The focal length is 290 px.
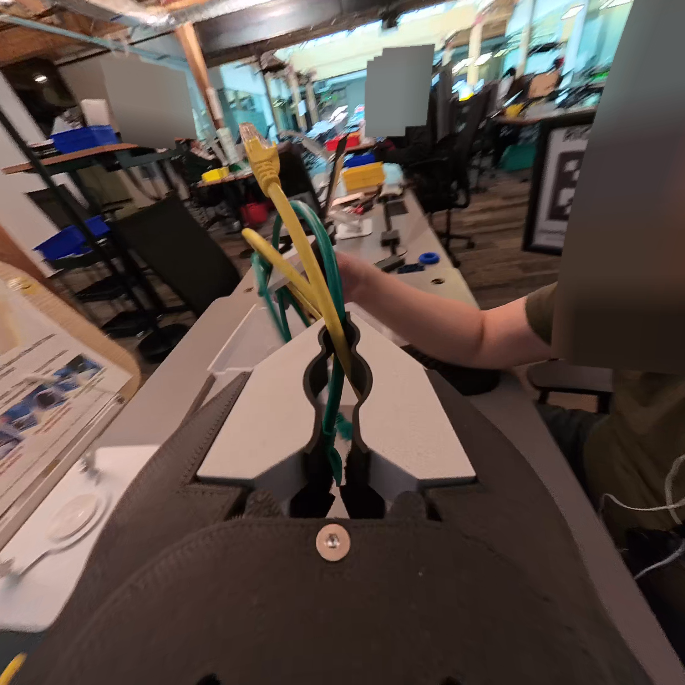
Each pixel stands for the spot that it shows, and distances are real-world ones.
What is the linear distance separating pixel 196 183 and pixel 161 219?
3.491 metres

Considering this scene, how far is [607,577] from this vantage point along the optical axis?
0.903 ft

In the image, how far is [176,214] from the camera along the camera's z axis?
112.8 centimetres

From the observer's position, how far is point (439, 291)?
2.419ft

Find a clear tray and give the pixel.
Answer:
(240,344)

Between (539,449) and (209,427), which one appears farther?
(539,449)

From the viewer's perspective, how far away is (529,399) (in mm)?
443

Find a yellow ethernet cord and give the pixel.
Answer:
[296, 229]

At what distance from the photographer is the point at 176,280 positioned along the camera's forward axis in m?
0.976

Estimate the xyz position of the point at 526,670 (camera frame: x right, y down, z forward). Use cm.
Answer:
(2.4, 4.3, 3.8)

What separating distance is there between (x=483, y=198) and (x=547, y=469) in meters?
4.026

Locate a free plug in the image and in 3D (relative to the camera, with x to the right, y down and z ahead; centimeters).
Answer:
(258,148), at (-3.7, -8.6, 12.8)

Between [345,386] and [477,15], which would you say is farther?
[477,15]

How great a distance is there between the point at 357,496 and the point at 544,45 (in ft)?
20.160

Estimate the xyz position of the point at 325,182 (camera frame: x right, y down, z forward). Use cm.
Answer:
(-14.1, -130.1, 234.2)

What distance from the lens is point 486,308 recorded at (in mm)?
1824

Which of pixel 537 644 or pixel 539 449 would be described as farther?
pixel 539 449

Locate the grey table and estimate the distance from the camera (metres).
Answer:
(178, 370), 0.661 metres

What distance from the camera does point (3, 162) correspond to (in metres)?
3.711

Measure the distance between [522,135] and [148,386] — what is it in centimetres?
562.0

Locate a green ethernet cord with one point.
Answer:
[328,252]

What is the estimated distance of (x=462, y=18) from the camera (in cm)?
489.2
